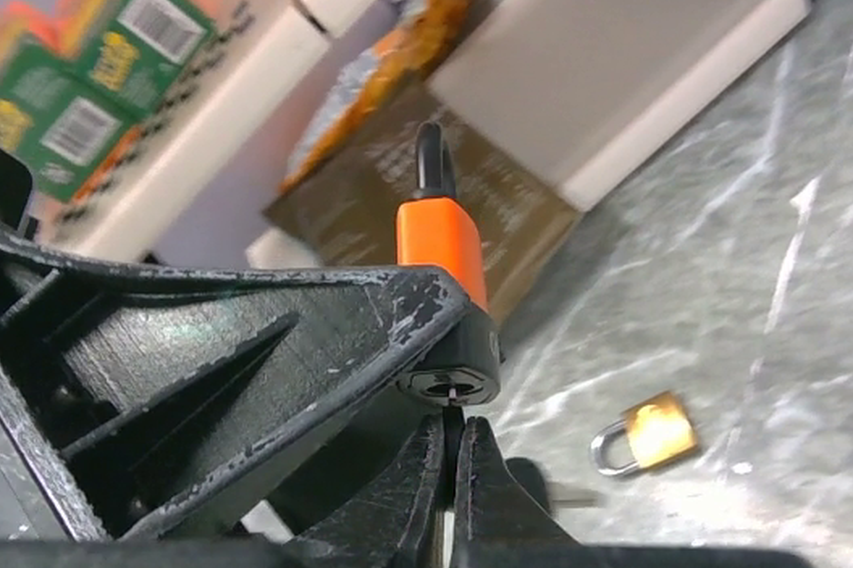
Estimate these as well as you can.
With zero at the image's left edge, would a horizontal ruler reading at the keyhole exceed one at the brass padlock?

no

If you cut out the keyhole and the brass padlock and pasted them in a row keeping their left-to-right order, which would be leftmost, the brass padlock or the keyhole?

the keyhole

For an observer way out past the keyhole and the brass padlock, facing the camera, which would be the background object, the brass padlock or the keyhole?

the keyhole

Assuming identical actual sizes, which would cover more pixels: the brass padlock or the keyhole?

the keyhole

